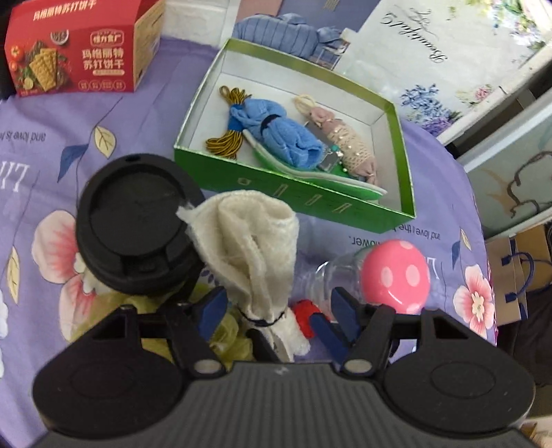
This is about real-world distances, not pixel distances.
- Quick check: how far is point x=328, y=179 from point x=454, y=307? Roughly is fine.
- 36 cm.
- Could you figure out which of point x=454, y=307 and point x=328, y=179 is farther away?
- Point x=454, y=307.
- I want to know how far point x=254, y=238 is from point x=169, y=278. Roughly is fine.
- 5 cm.
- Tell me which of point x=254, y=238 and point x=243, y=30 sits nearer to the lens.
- Point x=254, y=238.
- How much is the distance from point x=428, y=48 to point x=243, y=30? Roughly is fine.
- 30 cm.
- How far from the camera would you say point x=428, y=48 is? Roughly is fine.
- 29 cm.
